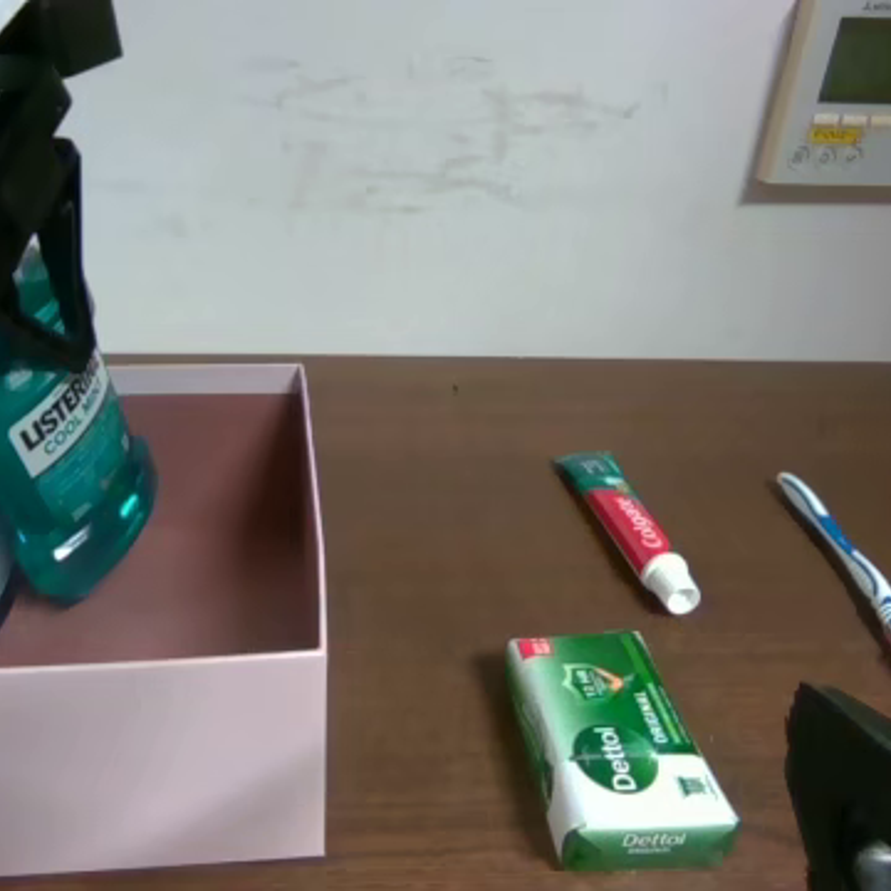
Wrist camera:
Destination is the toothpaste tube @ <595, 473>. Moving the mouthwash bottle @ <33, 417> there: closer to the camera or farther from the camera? Farther.
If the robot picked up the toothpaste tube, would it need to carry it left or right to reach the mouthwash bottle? Left.
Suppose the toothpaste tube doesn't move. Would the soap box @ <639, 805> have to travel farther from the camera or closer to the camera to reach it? Farther.
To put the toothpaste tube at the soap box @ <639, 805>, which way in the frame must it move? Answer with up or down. Down.
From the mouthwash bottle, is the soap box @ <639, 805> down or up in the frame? Down.
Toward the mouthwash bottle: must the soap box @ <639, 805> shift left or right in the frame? Left.
